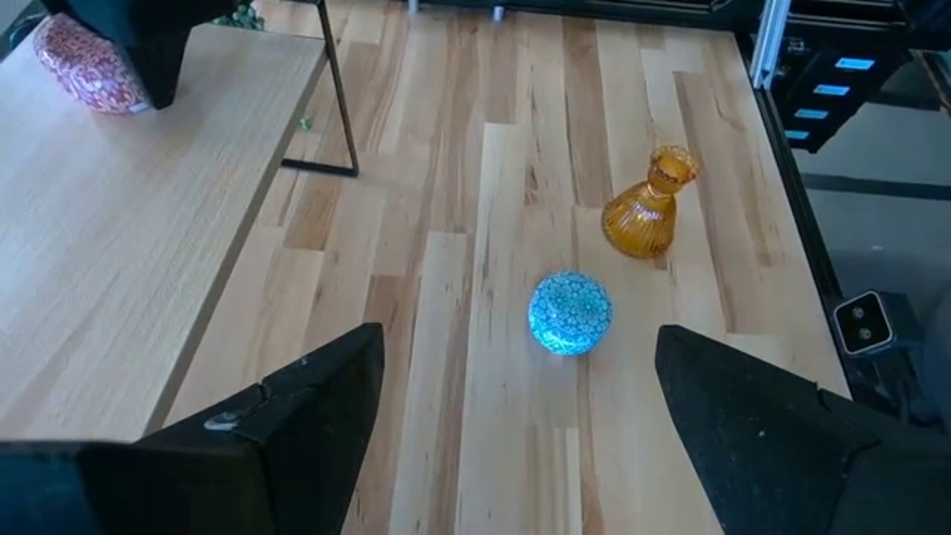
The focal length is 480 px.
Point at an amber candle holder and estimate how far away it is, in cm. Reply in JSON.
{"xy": [639, 217], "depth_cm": 43.6}
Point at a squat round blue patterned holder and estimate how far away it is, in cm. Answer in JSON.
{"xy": [569, 306], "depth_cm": 37.4}
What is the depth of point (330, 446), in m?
0.078
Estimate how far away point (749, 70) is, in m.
0.594
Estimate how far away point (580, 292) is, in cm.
38.1
